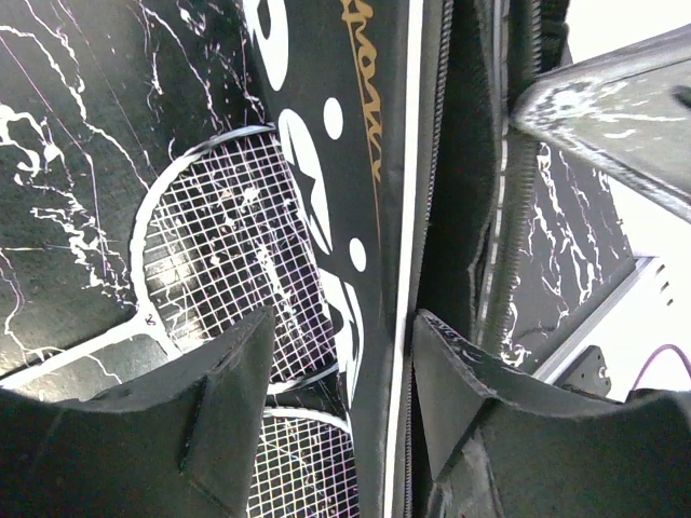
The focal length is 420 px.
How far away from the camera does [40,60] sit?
0.823ft

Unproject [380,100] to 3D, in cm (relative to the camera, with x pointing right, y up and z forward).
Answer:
(1.0, 4.9, 12.8)

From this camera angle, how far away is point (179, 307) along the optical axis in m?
0.286

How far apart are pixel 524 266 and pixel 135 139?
400 mm

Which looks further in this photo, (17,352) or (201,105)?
(201,105)

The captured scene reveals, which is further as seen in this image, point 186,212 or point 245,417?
point 186,212

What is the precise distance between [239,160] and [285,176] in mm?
37

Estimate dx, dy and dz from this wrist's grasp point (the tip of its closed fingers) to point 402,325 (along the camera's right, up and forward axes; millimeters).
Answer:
(21, -2, -2)

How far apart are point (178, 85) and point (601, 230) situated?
0.529 m

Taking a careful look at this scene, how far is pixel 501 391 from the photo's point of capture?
0.257 ft

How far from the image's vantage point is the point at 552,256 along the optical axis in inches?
19.54

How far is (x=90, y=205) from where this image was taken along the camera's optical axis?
263 mm

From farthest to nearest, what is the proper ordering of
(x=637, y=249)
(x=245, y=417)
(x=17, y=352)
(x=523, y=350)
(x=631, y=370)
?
(x=637, y=249), (x=631, y=370), (x=523, y=350), (x=17, y=352), (x=245, y=417)

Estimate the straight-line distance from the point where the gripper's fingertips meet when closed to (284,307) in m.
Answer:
0.185

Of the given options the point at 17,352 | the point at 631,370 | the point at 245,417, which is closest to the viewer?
the point at 245,417

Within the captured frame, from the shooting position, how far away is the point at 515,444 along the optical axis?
0.065 m

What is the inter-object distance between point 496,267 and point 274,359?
8.89 inches

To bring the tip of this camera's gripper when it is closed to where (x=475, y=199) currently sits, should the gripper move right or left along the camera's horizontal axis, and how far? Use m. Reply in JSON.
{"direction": "right", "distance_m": 0.042}

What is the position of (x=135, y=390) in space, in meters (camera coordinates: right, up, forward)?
(-0.037, -0.022, 0.074)

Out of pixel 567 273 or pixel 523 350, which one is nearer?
pixel 523 350

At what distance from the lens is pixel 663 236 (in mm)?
615

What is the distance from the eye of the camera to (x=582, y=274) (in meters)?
0.528

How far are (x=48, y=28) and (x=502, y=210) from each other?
0.289 meters

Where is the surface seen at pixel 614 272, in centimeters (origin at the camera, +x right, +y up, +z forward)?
(36.4, -1.3, 56.7)

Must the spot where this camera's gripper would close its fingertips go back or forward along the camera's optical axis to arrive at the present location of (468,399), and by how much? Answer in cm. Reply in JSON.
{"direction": "back", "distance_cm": 6.2}

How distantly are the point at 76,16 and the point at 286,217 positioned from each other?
18.3cm

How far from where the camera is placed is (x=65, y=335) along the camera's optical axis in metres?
0.256
